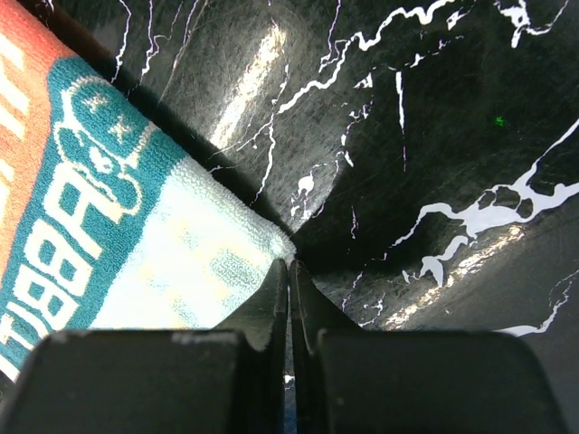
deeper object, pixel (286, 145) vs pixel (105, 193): pixel (105, 193)
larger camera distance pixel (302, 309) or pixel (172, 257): pixel (172, 257)
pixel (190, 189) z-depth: 14.3 centimeters
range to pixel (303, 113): 12.6 centimeters
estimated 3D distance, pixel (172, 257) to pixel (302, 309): 9.3 centimeters
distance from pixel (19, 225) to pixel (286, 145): 16.1 centimeters
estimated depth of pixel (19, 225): 19.1 centimeters
